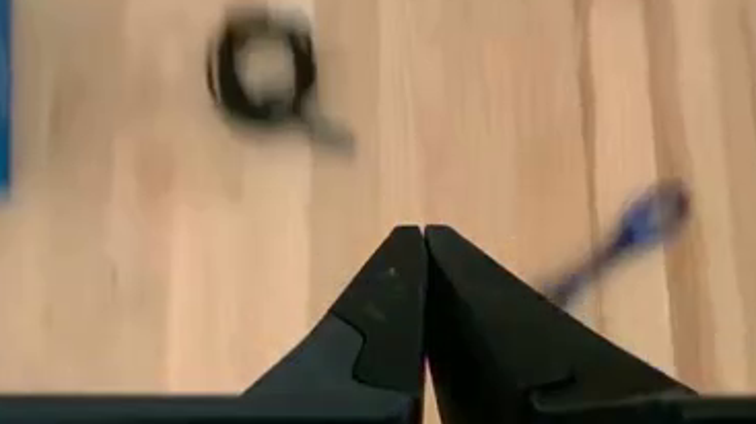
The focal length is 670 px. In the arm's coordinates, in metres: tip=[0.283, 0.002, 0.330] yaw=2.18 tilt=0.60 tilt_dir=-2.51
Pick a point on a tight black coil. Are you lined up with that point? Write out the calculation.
Tight black coil: at (264, 68)
Where the gripper would land, going straight down: (383, 309)
Offset right in the picture ≈ -0.083 m
Offset up in the picture ≈ 0.166 m
Picture right, in the arm's axes = (cos(yaw), sin(yaw)) = (cos(2.18), sin(2.18)) = (-0.572, 0.820)
Picture up, in the arm's axes = (-sin(yaw), cos(yaw)) = (-0.820, -0.572)
Move = offset right · picture right + offset up · picture up = -0.083 · (-0.572, 0.820) + 0.166 · (-0.820, -0.572) = (-0.089, -0.163) m
New position = tip + move = (0.283, 0.002) + (-0.089, -0.163) = (0.194, -0.161) m
Distance to move = √((-0.089)² + (-0.163)²) = 0.186 m
Lined up (within 0.02 m)? 0.186 ≥ 0.02, so no
